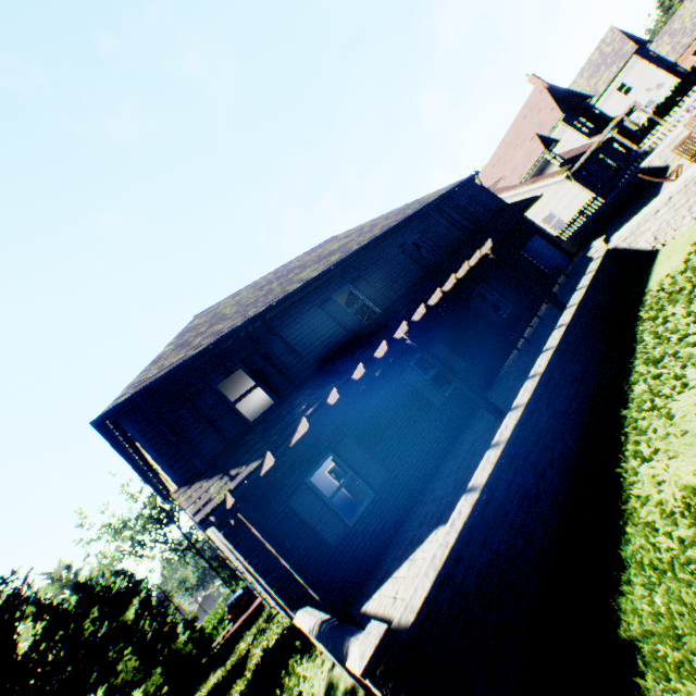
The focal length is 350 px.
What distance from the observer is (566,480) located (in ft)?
15.6

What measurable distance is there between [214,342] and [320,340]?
315cm

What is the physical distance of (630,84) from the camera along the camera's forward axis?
126ft

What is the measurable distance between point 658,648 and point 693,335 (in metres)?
3.95

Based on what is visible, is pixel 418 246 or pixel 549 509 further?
pixel 418 246

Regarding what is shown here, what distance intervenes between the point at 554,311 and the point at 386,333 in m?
6.40

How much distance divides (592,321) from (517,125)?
123 feet

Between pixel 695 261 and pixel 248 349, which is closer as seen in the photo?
pixel 695 261

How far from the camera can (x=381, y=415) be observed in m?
10.2

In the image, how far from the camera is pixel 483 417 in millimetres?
9844

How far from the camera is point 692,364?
4.37 m

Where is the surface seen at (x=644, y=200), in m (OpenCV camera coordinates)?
(11.45, -5.69, 13.45)

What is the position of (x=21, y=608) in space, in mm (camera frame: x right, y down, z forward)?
(-11100, 8847, 11820)

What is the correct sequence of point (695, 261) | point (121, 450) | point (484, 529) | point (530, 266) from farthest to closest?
point (530, 266)
point (121, 450)
point (695, 261)
point (484, 529)

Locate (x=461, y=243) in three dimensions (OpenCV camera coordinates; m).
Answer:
(5.22, -4.82, 15.98)

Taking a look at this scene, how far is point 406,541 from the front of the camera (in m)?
7.66

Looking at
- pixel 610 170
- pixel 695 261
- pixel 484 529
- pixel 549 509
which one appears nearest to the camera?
pixel 484 529

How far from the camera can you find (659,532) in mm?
3389

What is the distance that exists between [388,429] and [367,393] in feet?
4.00

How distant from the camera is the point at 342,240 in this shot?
17.8 metres

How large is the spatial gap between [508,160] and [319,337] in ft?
116

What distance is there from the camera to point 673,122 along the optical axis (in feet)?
51.8
